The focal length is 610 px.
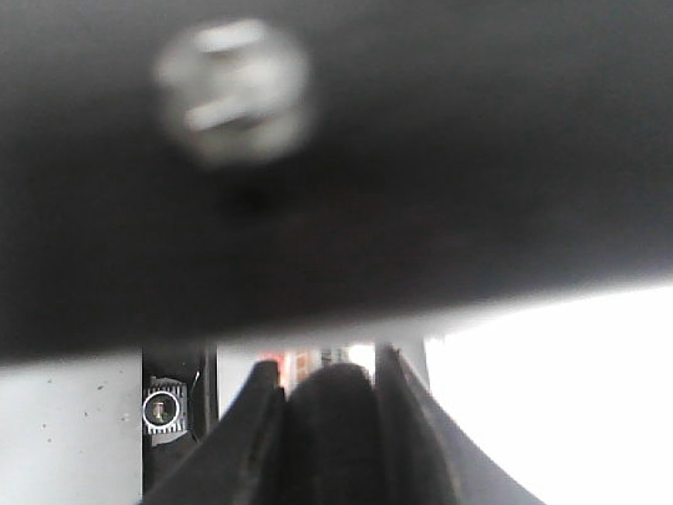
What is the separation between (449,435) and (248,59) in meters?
0.12

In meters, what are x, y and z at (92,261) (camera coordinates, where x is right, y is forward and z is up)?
(-0.075, 0.188, -0.003)

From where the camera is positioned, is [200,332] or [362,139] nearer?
[362,139]

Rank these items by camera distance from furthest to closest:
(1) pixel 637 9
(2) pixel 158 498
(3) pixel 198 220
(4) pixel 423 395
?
(3) pixel 198 220
(1) pixel 637 9
(4) pixel 423 395
(2) pixel 158 498

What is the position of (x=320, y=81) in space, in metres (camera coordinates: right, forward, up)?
(-0.004, 0.164, 0.046)

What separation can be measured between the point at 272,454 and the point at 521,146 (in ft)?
0.36

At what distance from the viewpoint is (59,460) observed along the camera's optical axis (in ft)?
2.12

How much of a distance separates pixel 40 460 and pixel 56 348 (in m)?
0.48

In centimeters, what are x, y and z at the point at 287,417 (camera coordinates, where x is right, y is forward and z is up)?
(-0.7, 9.3, -2.5)

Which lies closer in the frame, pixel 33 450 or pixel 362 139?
pixel 362 139

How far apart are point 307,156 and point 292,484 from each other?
111 millimetres

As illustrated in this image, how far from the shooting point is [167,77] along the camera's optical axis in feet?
0.56

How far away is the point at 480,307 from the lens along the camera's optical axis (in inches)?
7.22

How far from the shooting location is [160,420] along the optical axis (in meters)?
0.88

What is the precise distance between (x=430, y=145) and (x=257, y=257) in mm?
60

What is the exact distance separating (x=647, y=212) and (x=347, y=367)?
0.361ft

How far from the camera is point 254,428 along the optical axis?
0.280ft

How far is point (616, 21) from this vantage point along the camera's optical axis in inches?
5.92

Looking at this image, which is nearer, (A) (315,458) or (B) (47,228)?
(A) (315,458)

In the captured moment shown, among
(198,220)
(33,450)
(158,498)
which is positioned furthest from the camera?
(33,450)

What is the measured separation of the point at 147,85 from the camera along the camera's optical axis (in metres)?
0.17

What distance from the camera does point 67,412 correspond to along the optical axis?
0.67m

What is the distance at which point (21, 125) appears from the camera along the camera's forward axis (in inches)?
6.99
